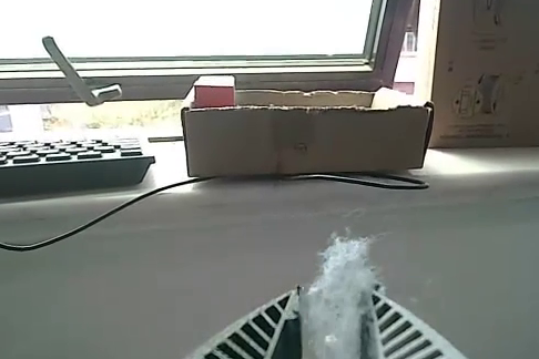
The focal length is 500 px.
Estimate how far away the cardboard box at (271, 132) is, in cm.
35.9
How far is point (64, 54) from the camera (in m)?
0.653
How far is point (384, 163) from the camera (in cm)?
37.8
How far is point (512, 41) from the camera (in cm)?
43.2
